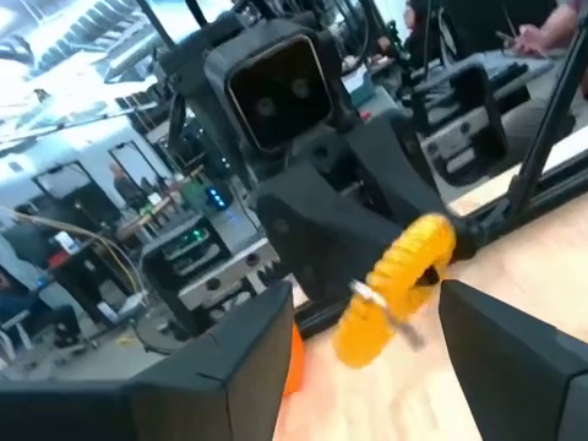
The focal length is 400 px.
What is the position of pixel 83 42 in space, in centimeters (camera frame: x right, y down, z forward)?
(-206.1, -175.9, 407.7)

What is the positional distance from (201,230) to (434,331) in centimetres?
36.0

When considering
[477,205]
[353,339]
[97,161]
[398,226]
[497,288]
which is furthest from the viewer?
[97,161]

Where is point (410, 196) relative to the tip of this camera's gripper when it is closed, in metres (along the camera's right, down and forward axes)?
(0.022, -0.029, 0.027)

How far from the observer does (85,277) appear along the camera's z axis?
13.732 ft

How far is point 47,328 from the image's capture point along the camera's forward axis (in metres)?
4.279

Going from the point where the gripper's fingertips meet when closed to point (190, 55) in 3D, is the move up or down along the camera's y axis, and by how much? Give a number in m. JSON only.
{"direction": "up", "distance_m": 0.113}

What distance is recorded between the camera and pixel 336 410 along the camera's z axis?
441mm

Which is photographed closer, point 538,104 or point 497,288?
point 497,288

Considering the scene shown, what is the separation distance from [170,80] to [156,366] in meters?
0.216

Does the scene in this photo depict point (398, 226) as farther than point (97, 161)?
No

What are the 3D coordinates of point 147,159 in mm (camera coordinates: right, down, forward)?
(-1764, -736, 4976)

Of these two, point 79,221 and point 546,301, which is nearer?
point 546,301

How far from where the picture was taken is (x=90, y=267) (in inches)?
165.56

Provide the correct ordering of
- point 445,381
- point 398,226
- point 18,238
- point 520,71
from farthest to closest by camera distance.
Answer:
point 18,238 → point 520,71 → point 445,381 → point 398,226

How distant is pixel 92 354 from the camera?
4.125m

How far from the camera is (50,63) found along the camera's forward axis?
4132 millimetres

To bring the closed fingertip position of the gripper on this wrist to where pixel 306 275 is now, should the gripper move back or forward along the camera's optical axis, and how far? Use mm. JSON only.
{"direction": "forward", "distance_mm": 66}

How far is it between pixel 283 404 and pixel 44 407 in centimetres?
51.6

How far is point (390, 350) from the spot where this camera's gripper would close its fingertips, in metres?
0.401

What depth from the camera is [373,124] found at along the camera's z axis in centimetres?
17.0

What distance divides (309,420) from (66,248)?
4.481 metres

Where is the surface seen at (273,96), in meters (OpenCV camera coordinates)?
(-0.009, -0.057, 0.185)

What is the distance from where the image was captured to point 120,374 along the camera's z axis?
10.873ft

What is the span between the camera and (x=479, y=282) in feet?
1.566

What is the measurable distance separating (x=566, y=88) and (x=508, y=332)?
0.521 m

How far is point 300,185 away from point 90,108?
5.226m
